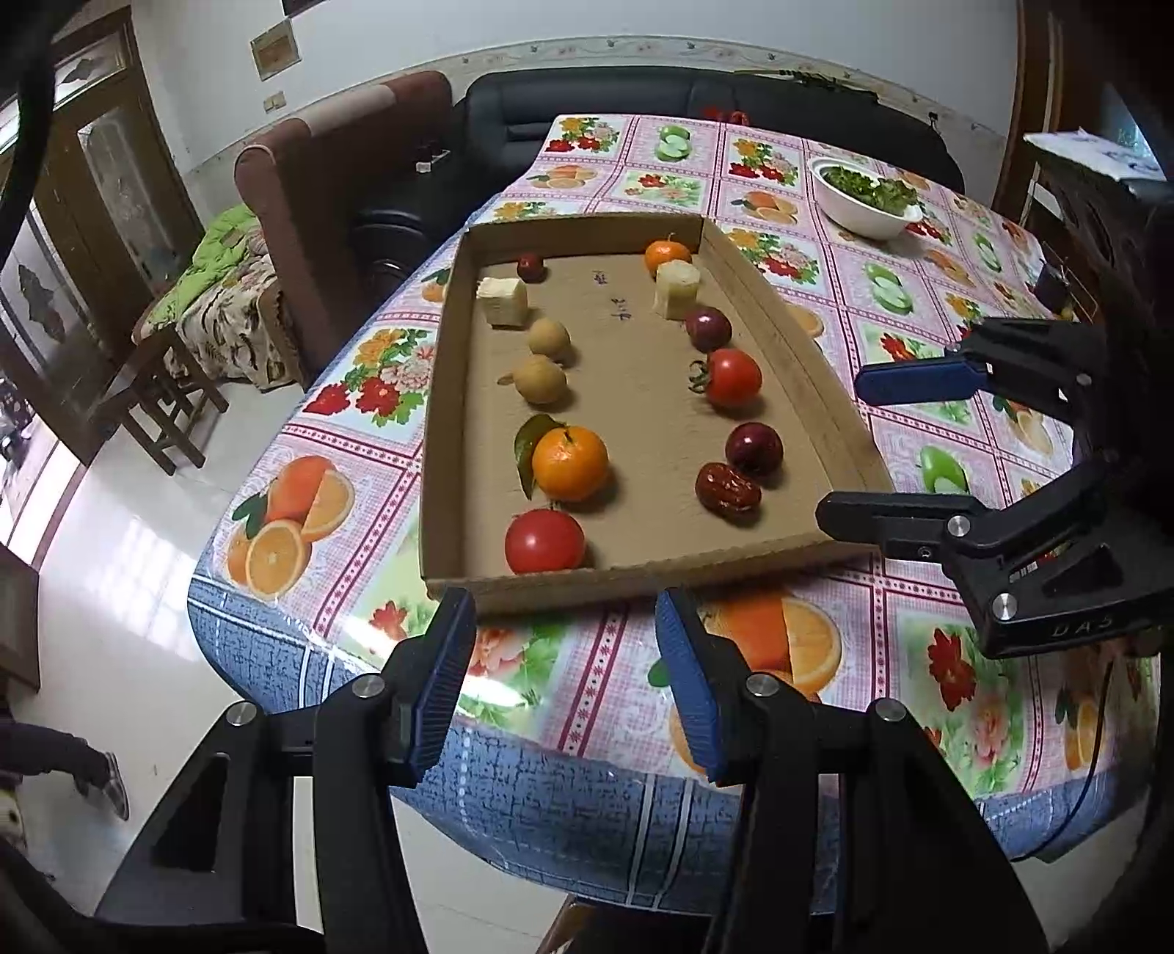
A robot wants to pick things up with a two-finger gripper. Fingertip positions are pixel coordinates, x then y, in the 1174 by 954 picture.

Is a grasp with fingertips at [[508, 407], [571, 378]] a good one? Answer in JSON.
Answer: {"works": true}

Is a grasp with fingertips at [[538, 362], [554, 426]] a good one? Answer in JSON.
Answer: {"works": true}

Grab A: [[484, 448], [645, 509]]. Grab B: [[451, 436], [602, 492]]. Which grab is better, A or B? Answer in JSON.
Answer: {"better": "A", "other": "blocked"}

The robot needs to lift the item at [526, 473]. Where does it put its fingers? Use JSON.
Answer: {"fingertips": [[509, 537], [603, 420]]}

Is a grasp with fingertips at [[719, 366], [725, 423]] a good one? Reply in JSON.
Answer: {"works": true}

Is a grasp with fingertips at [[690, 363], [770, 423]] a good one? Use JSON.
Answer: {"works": true}

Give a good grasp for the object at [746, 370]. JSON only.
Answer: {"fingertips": [[663, 390], [778, 397]]}

